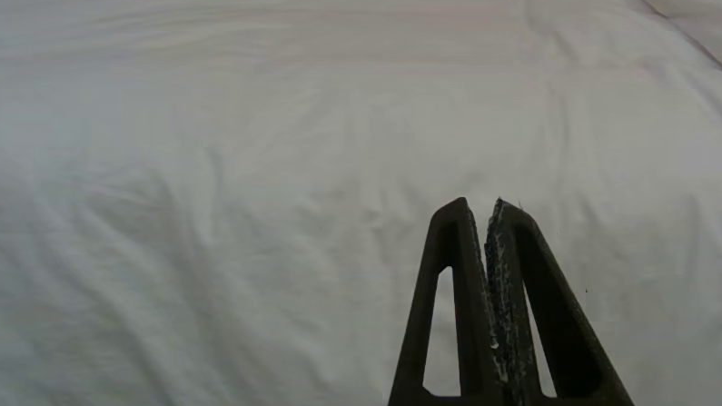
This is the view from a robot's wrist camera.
Okay, point (543,163) versus point (499,85): which one's closer to the camera?

Point (543,163), it seems.

How far from the camera would you say point (715,44) is?

60.4 cm or so.

Measure how far point (252,70) and point (277,311) are from each other.

Somewhere around 26.3 cm.

What depth does the camera see point (277,311) at?

The camera is 47.4 cm from point (277,311).

Estimate how far from the lens point (252,70) is.

Somewhere near 61.7 cm.

Relative to the camera, is point (291,80) farther off than point (52,352)?

yes

